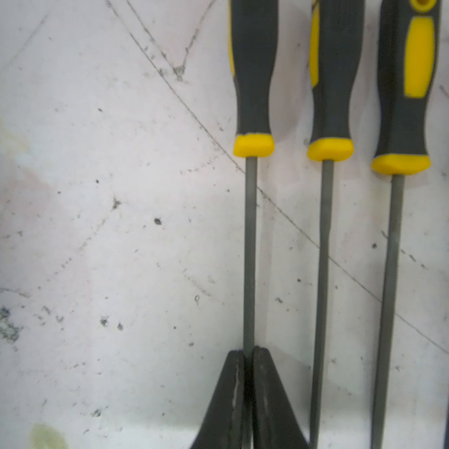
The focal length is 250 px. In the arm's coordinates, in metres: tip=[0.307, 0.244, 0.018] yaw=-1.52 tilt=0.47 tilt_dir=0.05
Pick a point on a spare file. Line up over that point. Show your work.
Spare file: at (249, 253)
Spot straight below the gripper: (246, 363)
Error right in the image ~ 0.000 m
Error up in the image ~ 0.040 m
Image right, in the arm's axes = (cos(yaw), sin(yaw)) = (cos(-1.52), sin(-1.52)) = (0.051, -0.999)
Image up, in the arm's axes = (-sin(yaw), cos(yaw)) = (0.999, 0.051)
Move = error right * image right + error up * image up = 0.000 * (0.051, -0.999) + 0.040 * (0.999, 0.051) = (0.040, 0.002) m
New position = tip + move = (0.307, 0.244) + (0.040, 0.002) = (0.347, 0.246) m
Length of the move = sqrt(0.040**2 + 0.002**2) = 0.040 m
Already lined up (within 0.02 m)? 0.040 >= 0.02, so no
